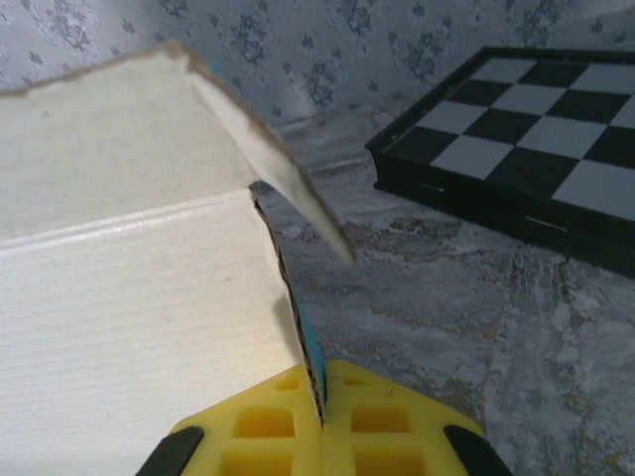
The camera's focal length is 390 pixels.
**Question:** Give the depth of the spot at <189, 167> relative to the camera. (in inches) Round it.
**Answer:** Roughly 3 in.

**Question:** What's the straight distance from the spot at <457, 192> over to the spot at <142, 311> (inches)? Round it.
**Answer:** 9 in or so.

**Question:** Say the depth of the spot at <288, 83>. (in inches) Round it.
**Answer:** Around 17 in.

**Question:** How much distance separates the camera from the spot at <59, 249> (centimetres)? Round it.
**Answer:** Its depth is about 8 cm.

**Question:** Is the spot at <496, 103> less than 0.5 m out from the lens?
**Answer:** yes

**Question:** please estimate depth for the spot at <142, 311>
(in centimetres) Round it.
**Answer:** Maybe 9 cm.

